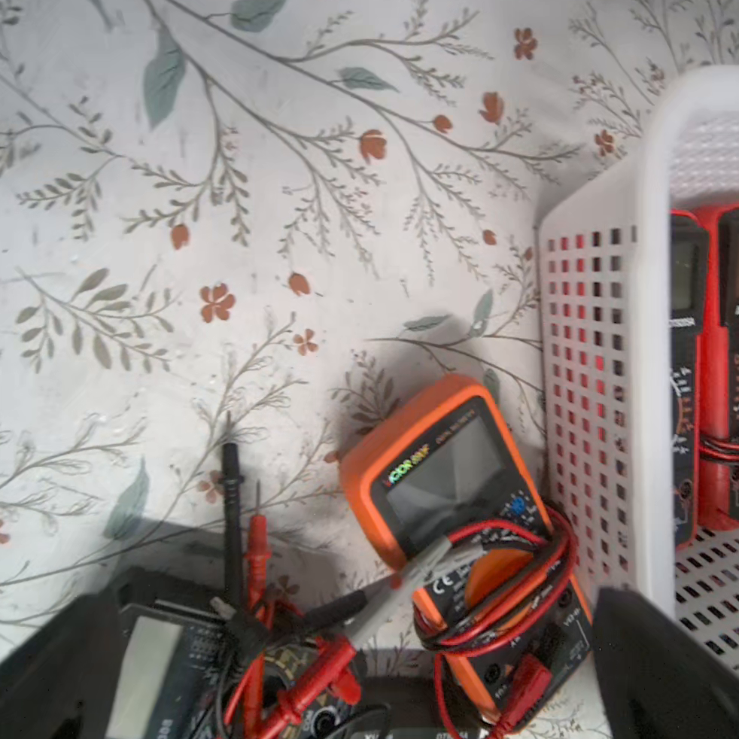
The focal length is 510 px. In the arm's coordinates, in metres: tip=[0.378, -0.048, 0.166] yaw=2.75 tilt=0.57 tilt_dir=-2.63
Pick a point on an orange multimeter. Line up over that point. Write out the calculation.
Orange multimeter: at (433, 474)
Going straight down, the gripper lands at: (234, 443)
Error right in the picture ≈ 0.083 m
Error up in the picture ≈ -0.014 m
Picture right, in the arm's axes = (cos(yaw), sin(yaw)) = (cos(2.75), sin(2.75)) = (-0.924, 0.382)
Picture up, in the arm's axes = (-sin(yaw), cos(yaw)) = (-0.382, -0.924)
Move = error right × picture right + error up × picture up = 0.083 × (-0.924, 0.382) + (-0.014) × (-0.382, -0.924) = (-0.071, 0.045) m
Goal = tip + move = (0.378, -0.048) + (-0.071, 0.045) = (0.307, -0.003) m
Distance to move = √((-0.071)² + 0.045²) = 0.084 m
Lined up already (within 0.02 m)? 0.084 ≥ 0.02, so no
